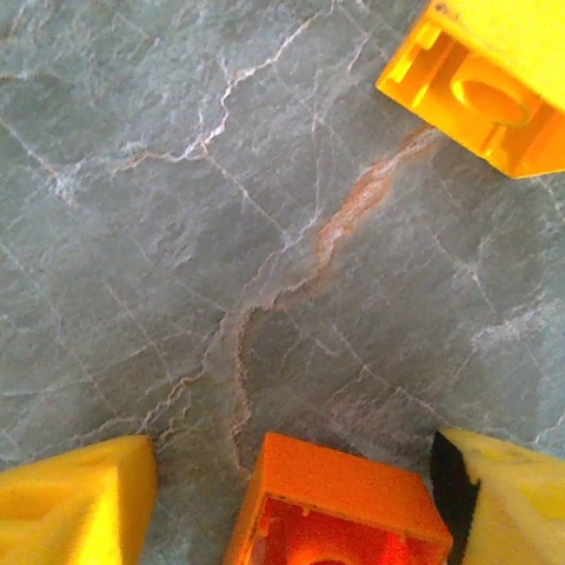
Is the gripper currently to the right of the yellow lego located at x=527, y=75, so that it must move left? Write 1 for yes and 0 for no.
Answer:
0
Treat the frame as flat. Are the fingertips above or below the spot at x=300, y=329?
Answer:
below
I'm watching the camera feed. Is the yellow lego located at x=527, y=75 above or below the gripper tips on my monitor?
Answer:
above
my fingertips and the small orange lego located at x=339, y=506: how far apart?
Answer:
roughly 20 millimeters
